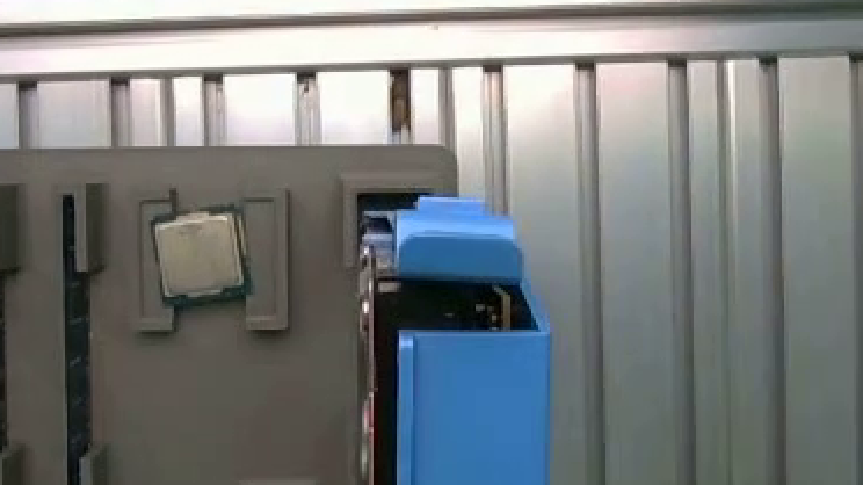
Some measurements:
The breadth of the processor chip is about 4 cm.
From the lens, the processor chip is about 37 cm away.
